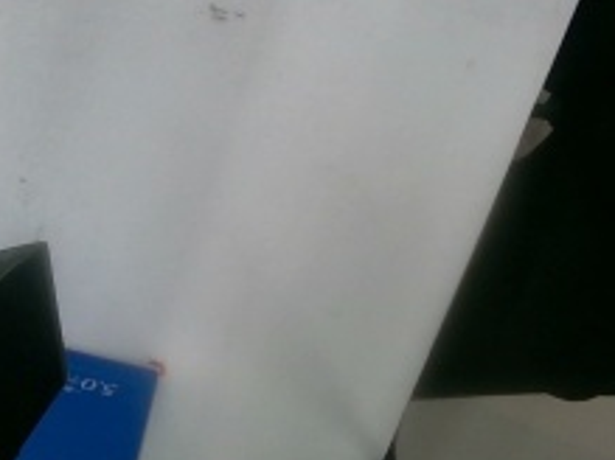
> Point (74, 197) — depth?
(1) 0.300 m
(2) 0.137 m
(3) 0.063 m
(1)
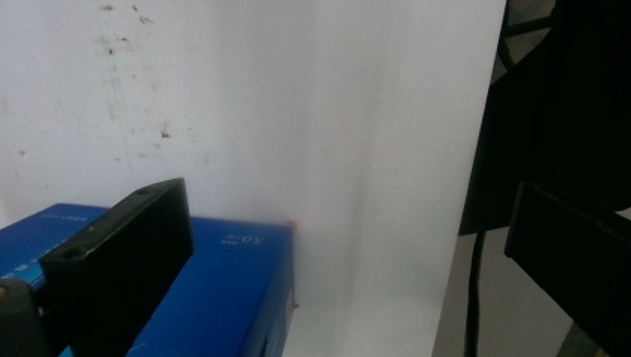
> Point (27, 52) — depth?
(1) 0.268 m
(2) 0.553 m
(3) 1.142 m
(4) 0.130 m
(1)
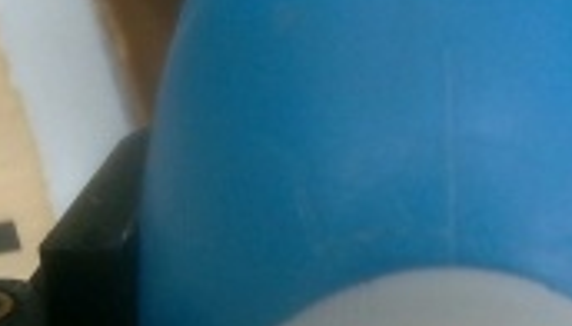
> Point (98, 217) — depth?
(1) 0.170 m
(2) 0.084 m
(2)
